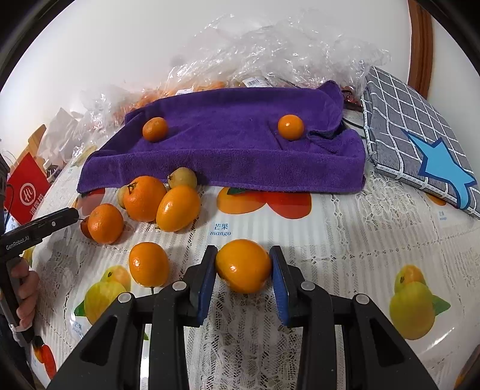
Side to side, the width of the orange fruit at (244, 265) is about 34 mm.
